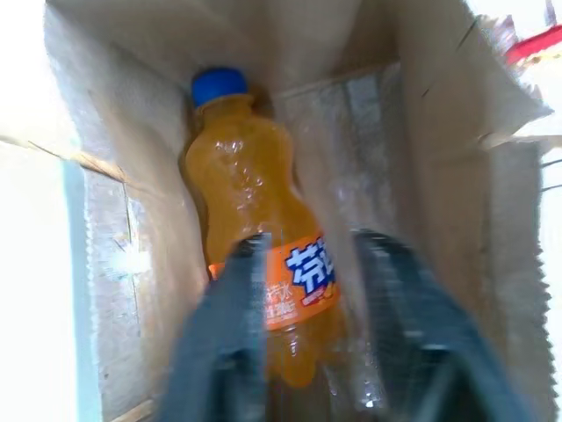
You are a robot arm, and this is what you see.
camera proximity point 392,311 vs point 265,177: point 392,311
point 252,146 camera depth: 161 millimeters
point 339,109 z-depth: 193 millimeters
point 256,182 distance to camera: 159 millimeters
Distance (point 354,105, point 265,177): 71 millimeters
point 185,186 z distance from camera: 169 millimeters
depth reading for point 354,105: 191 millimeters
